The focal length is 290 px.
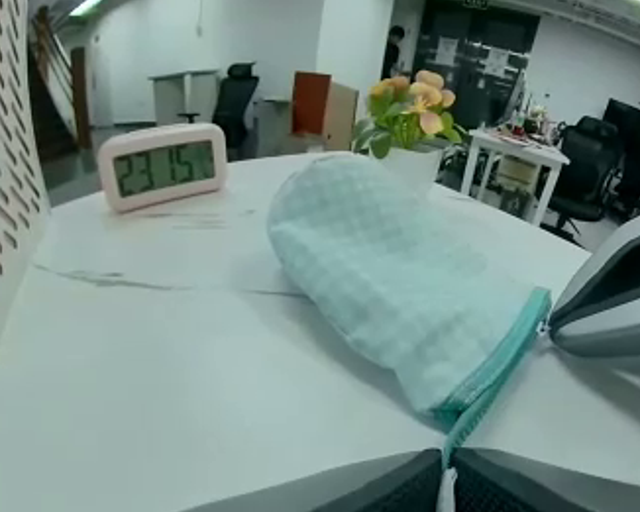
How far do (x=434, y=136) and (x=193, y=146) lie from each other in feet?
0.85

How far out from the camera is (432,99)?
11.07 inches

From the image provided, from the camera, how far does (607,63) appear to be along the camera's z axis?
2556 millimetres

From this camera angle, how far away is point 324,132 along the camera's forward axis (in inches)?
122.51

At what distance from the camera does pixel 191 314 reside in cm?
18.6

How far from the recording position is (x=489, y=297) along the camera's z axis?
15.4cm

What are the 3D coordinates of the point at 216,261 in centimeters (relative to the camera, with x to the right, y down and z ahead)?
(-7.8, 0.3, 23.8)

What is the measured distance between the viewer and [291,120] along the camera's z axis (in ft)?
10.22

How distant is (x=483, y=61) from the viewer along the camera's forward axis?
3714 mm

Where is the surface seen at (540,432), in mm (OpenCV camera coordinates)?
(93, 80, 92)

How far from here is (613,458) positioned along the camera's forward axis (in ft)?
0.23

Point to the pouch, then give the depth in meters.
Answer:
[385, 267], 0.165 meters

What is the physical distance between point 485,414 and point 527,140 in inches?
86.27

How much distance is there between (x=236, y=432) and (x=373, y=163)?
176 millimetres

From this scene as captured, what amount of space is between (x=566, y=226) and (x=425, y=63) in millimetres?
3615

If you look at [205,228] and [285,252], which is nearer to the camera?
[285,252]

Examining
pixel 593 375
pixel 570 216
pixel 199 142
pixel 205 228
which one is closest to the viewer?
pixel 593 375

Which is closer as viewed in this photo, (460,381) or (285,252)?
(460,381)
